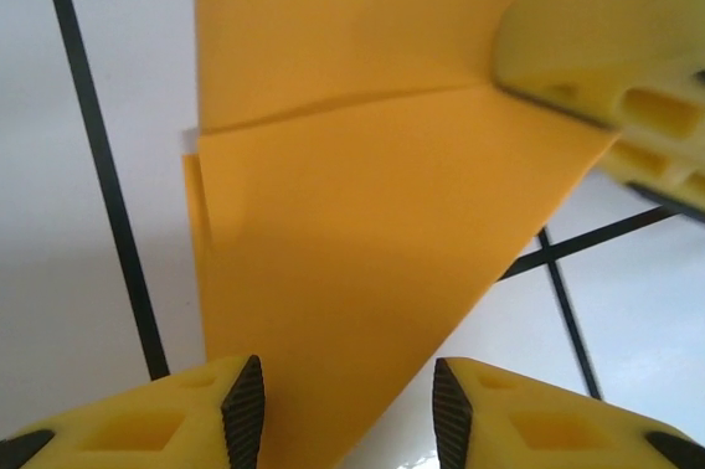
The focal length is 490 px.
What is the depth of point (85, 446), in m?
0.062
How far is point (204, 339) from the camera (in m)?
0.105
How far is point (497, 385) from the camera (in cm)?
7.9
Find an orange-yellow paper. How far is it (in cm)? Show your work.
Location: (364, 194)
Edges: (188, 189), (560, 201)
Size in the image = √((560 - 188)² + (201 - 189)²) = 372 px
Actual size ≈ 8.4 cm
Distance = focal length × actual size / size in the image = 490 × 8.4 / 372 = 11.1 cm
